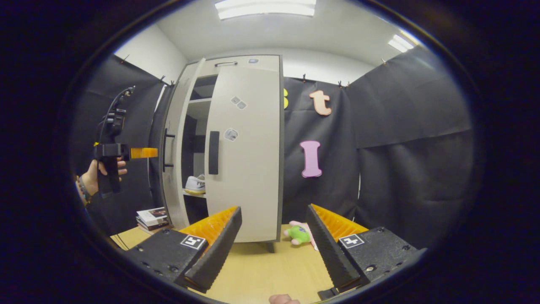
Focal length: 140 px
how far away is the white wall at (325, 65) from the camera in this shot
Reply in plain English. The image puts the white wall at (325, 65) at a depth of 122.6 cm.
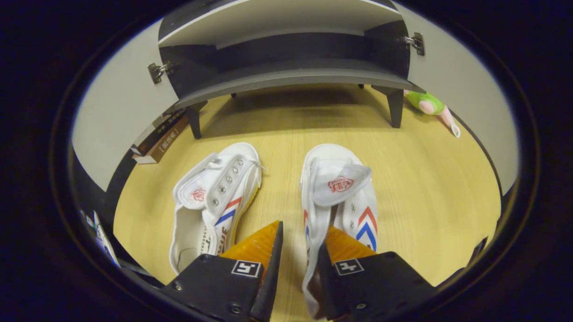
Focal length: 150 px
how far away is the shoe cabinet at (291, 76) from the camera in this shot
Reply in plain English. The image puts the shoe cabinet at (291, 76) at a depth of 20.2 cm.
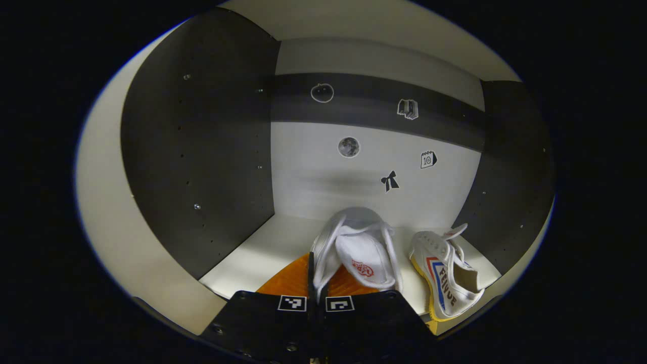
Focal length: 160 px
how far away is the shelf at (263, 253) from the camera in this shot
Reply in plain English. The image puts the shelf at (263, 253) at a depth of 22.1 cm.
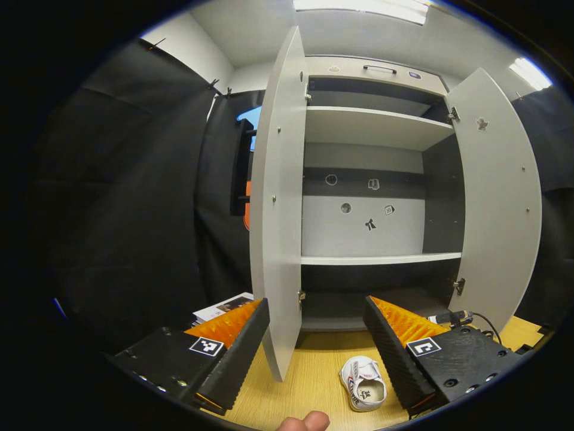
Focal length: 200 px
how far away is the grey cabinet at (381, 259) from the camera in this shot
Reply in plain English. The image puts the grey cabinet at (381, 259) at a depth of 36.7 cm.
